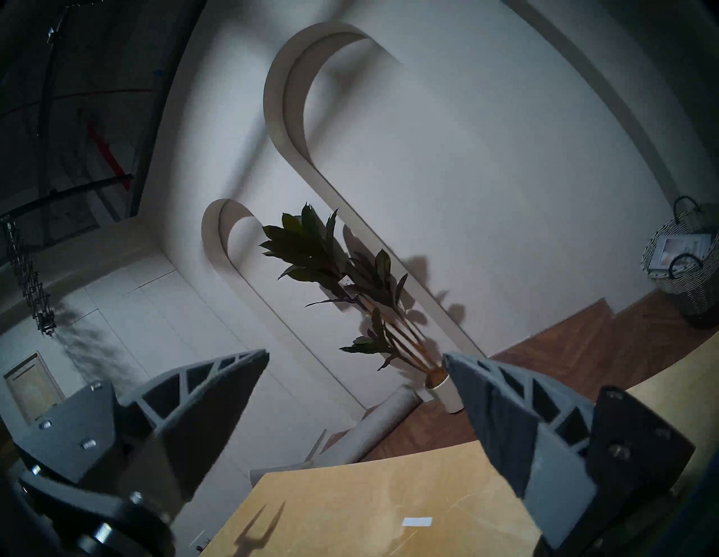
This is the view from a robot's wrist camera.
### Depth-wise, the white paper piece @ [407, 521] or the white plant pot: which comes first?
the white paper piece

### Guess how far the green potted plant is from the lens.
1499 mm

